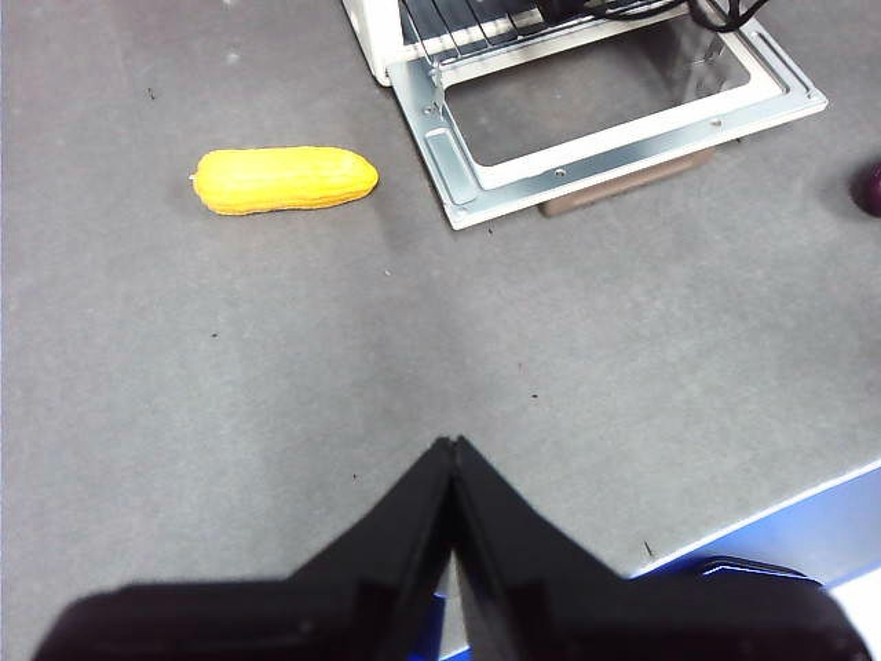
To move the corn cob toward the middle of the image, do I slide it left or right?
Right.
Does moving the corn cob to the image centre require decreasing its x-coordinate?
No.
